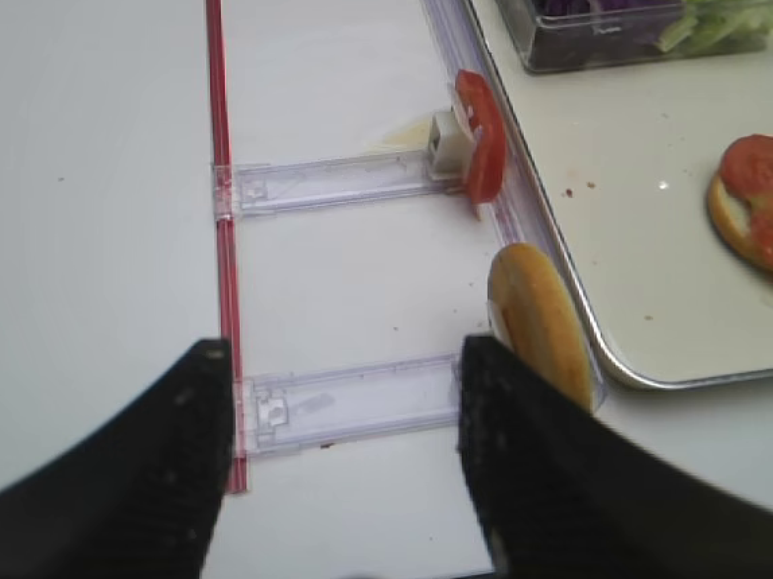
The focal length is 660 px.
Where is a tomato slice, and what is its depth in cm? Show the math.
Pixel: (484, 181)
Edges: (477, 74), (488, 201)
Size in pixels = √((488 - 477)² + (201 - 74)²) = 127 px
Actual size ≈ 6.9 cm
Depth = focal length · actual size / size in pixels = 660 · 6.9 / 127 = 35.9 cm
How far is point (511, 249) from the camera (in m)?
0.278
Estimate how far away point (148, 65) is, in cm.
45.8
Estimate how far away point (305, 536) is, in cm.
29.4
